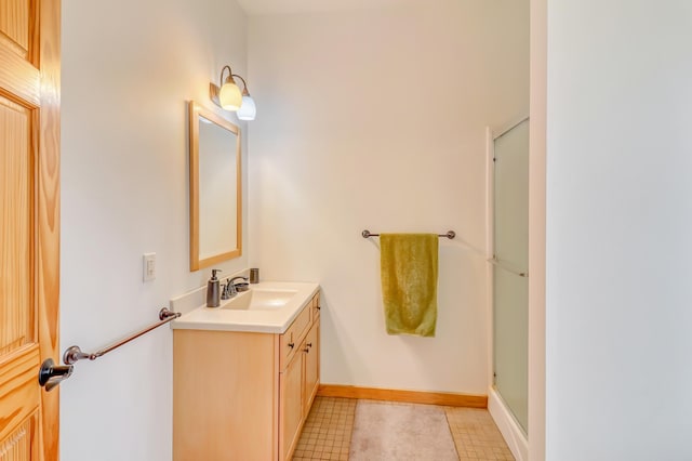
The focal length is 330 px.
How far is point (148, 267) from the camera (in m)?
1.39
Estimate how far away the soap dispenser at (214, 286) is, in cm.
175.4
